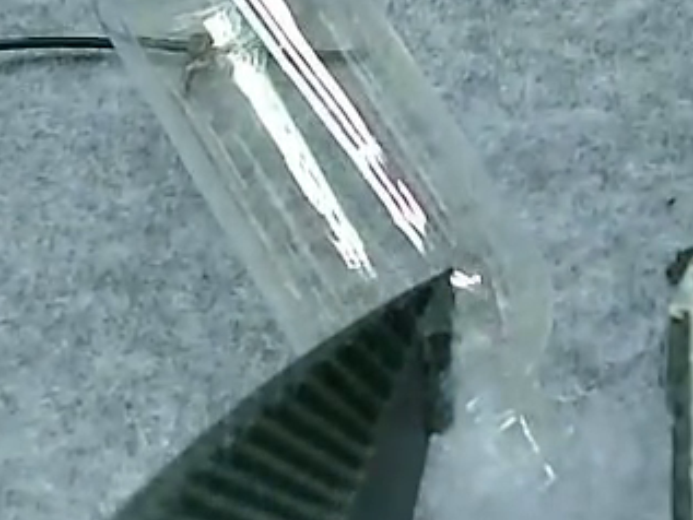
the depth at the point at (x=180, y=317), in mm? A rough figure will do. approx. 195 millimeters
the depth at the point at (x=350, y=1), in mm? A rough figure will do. approx. 190 millimeters
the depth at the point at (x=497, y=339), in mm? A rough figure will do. approx. 175 millimeters
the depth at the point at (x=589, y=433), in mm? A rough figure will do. approx. 169 millimeters
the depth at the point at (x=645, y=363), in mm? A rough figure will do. approx. 167 millimeters
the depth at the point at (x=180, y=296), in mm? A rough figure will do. approx. 196 millimeters
